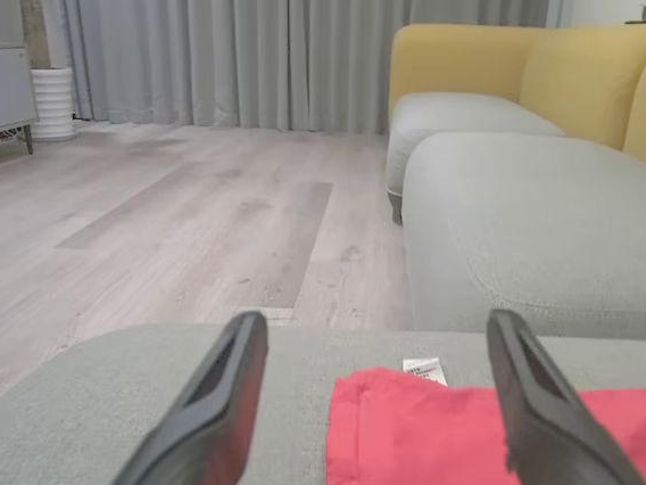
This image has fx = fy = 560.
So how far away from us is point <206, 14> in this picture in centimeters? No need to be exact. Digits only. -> 362
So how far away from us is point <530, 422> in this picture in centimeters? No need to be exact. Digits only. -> 8
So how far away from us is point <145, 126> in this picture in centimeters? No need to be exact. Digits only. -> 367
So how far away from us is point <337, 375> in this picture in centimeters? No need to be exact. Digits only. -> 38
